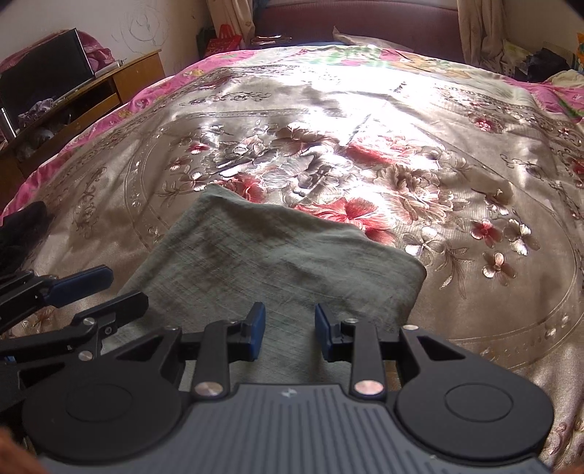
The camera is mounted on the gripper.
Query: How far from the camera would you say the wooden cabinet @ (91, 95) is?
[A] 99.8 centimeters
[B] 207.3 centimeters
Result: A
Query: Which one is less deep in the scene, the spot at pixel (258, 298) or the spot at pixel (320, 117)?
[A] the spot at pixel (320, 117)
[B] the spot at pixel (258, 298)
Result: B
Query: What depth does the camera see the spot at pixel (359, 113) at?
[A] 42.8 centimeters
[B] 81.3 centimeters
Result: A
